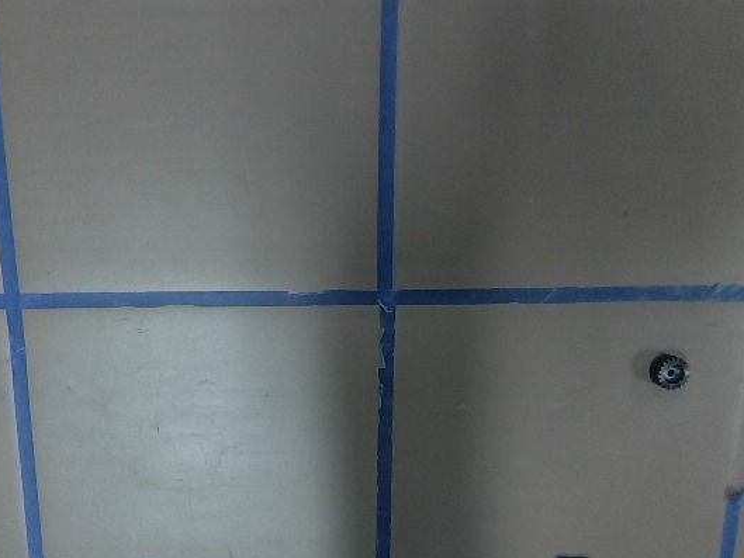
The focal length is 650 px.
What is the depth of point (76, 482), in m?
0.445
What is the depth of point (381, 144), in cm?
40.1
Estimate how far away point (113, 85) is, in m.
0.394
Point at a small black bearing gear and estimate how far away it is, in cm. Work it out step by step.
Position in the image: (668, 371)
Opposite edges: (650, 371), (688, 371)
Size in pixels = 688 - 650 = 38 px
Real size ≈ 2.5 cm
Distance from the camera = focal length · real size / size in pixels = 650 · 2.5 / 38 = 42.8 cm
